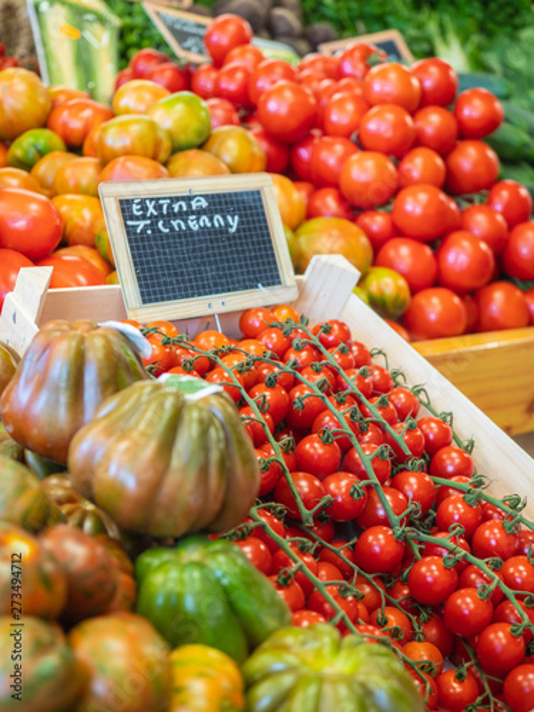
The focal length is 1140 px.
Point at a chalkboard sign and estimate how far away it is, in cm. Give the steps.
Location: (198, 245)
Edge pixels: (110, 235), (289, 257)
Apparent span = √((289 − 110)² + (257 − 235)²) = 180 px
Actual span ≈ 12.7 cm
Depth = focal length × actual span ÷ apparent span = 1140 × 12.7 ÷ 180 = 80.4 cm
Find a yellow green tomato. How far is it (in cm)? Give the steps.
Location: (332, 242)
Edge pixels: (296, 238), (372, 248)
Apparent span = √((372 − 296)² + (248 − 238)²) = 77 px
Actual span ≈ 6.3 cm
Depth = focal length × actual span ÷ apparent span = 1140 × 6.3 ÷ 77 = 93.3 cm
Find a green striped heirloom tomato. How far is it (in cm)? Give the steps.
Location: (167, 460)
Edge pixels: (70, 447), (258, 473)
Apparent span = √((258 − 70)² + (473 − 447)²) = 190 px
Actual span ≈ 8.7 cm
Depth = focal length × actual span ÷ apparent span = 1140 × 8.7 ÷ 190 = 52.2 cm
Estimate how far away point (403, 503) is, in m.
0.670
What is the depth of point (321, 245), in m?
0.935
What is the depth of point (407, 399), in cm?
73.7
